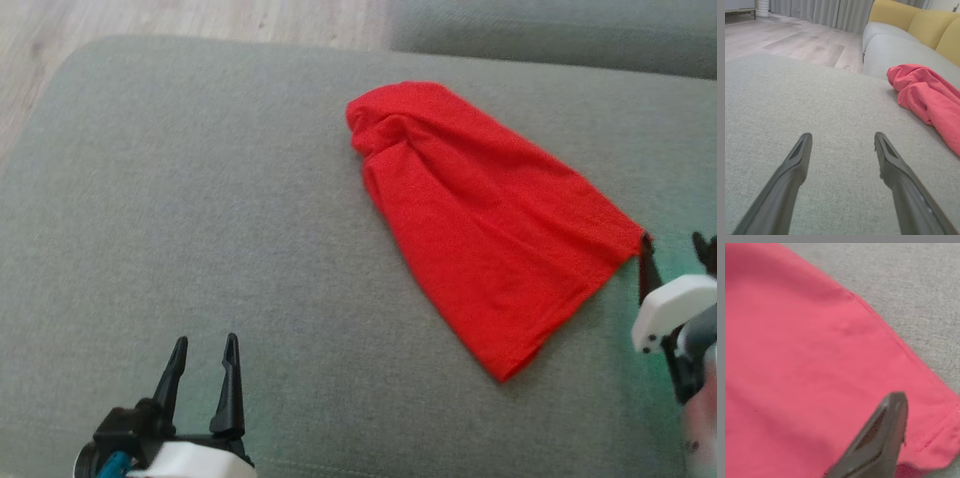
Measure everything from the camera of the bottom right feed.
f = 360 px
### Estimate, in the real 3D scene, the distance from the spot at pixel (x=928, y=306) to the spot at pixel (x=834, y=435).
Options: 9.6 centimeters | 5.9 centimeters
9.6 centimeters

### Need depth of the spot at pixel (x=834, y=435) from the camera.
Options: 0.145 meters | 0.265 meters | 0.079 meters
0.145 meters

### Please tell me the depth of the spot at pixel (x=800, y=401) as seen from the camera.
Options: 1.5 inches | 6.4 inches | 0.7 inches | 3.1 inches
6.4 inches

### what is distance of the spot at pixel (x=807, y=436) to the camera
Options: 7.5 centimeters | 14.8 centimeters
14.8 centimeters

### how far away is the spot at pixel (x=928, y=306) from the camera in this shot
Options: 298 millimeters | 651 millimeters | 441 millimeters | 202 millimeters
202 millimeters

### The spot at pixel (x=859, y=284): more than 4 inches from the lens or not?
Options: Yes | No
Yes

